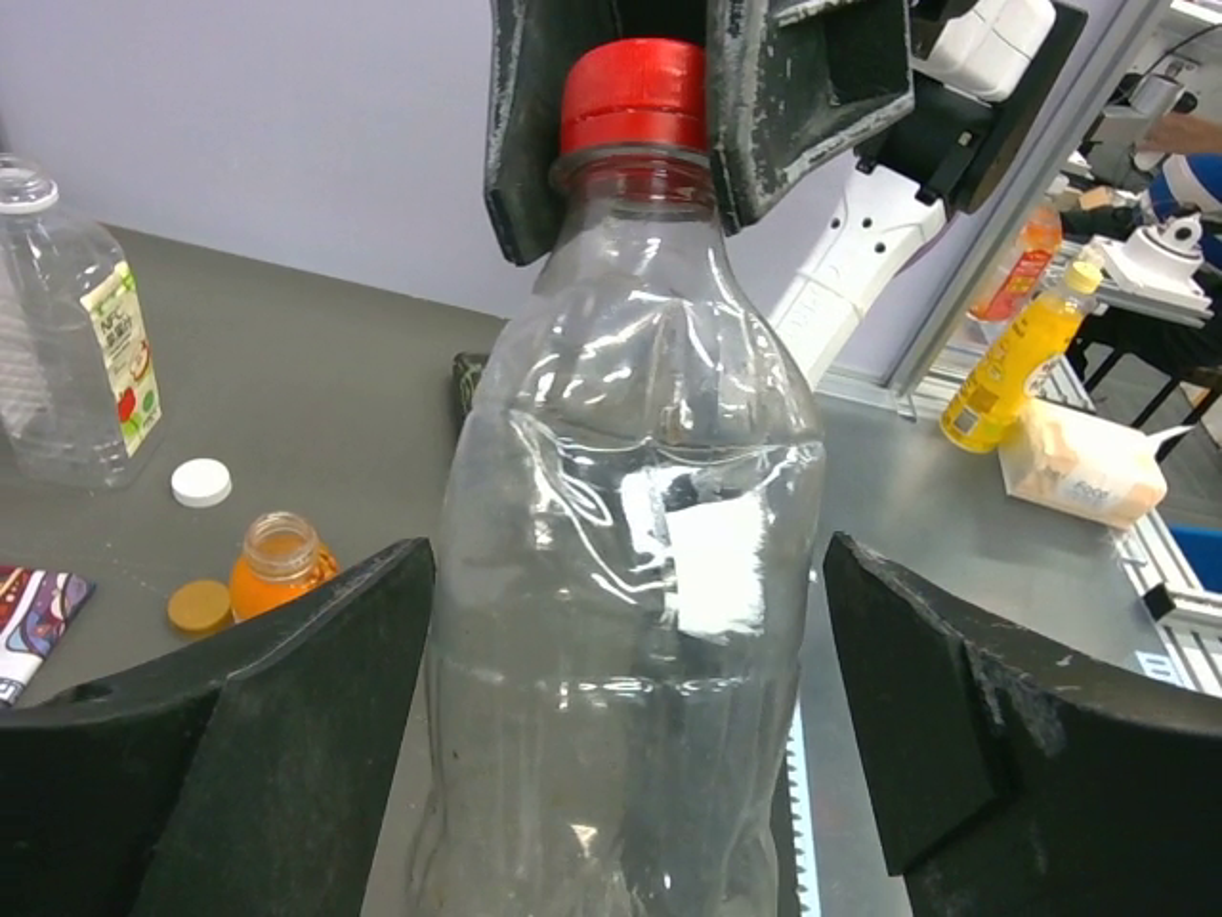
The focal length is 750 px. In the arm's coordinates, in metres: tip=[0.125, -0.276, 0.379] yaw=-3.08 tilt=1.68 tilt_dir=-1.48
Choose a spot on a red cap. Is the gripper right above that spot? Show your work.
Red cap: pixel (634, 90)
Going straight down, the gripper lands at: (625, 555)
Gap right in the image: about -0.015 m
Gap up in the image: about 0.022 m
Image right, in the arm's axes = (cos(yaw), sin(yaw)) = (cos(-3.08), sin(-3.08)) = (-0.998, -0.062)
Image up, in the arm's axes = (-sin(yaw), cos(yaw)) = (0.062, -0.998)
Move = gap right * image right + gap up * image up = -0.015 * (-0.998, -0.062) + 0.022 * (0.062, -0.998) = (0.016, -0.021) m
Target = tip + move = (0.125, -0.276) + (0.016, -0.021) = (0.141, -0.297) m
Distance to move = sqrt(0.016^2 + (-0.021)^2) = 0.026 m
Lined up (within 0.02 m)? 0.026 >= 0.02, so no
